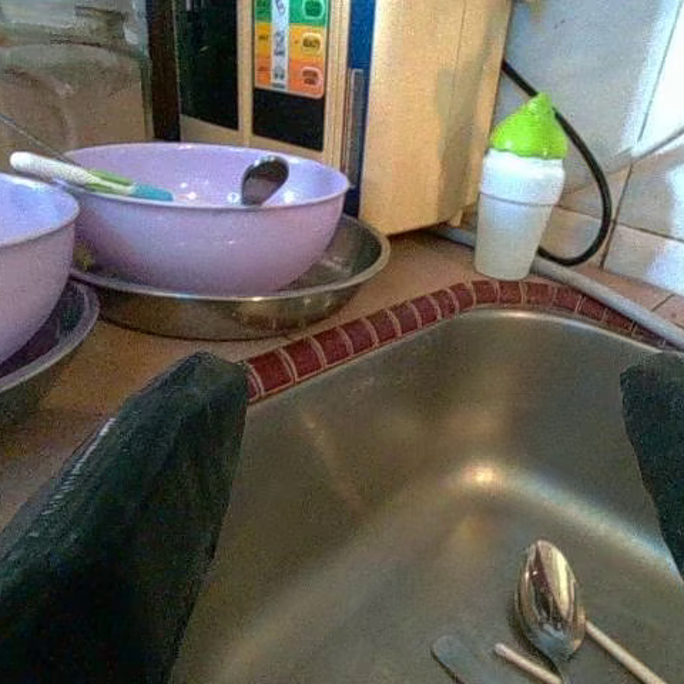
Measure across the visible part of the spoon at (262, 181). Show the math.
True size: about 2.1 cm
Opposite edges: (248, 167), (274, 193)
Apparent size = sqrt((274 - 248)^2 + (193 - 167)^2) = 37 px
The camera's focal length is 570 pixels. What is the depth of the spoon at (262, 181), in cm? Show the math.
Distance from the camera = focal length * true size / apparent size = 570 * 2.1 / 37 = 32.4 cm
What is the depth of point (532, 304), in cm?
38.2
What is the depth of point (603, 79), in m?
0.407
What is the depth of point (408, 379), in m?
0.336
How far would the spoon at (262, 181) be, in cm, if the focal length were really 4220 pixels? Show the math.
Distance from the camera = focal length * true size / apparent size = 4220 * 2.1 / 37 = 239.5 cm
